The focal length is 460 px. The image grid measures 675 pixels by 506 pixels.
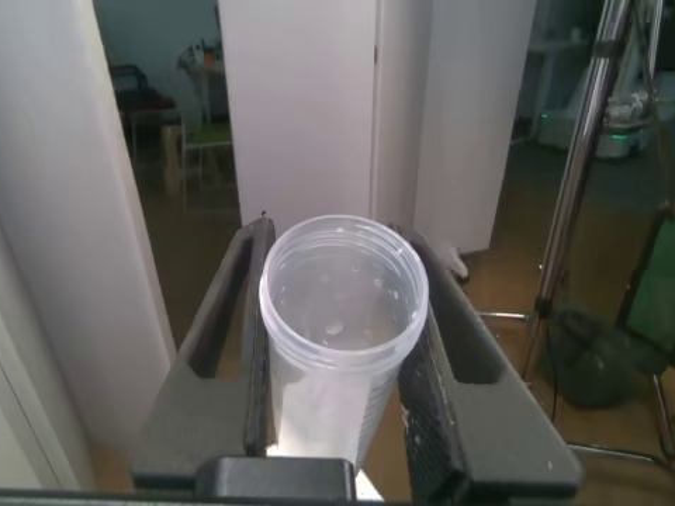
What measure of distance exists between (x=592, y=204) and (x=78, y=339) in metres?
2.468

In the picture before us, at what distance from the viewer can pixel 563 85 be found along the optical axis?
10.803ft

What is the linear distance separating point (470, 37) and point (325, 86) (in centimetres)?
66.4

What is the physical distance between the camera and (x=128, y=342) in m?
0.953

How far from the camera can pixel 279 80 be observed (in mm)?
1144

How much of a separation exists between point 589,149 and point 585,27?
295.8cm

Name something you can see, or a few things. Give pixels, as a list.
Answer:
- clear tube (339, 326)

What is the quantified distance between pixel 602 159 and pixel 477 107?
1766mm

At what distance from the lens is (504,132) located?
1.789 metres

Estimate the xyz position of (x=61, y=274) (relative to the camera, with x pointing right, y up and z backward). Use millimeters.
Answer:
(-564, -44, -875)

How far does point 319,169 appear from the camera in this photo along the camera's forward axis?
1.310 m

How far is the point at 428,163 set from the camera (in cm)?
174.5

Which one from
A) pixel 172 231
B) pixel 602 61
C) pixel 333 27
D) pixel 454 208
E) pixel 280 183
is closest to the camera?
pixel 602 61

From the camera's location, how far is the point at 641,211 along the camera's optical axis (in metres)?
2.422

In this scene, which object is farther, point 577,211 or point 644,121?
point 644,121

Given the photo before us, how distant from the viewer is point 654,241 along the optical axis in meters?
1.442

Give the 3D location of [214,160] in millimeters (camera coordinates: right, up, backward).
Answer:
(-662, 493, -2397)

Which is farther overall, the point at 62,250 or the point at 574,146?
the point at 62,250
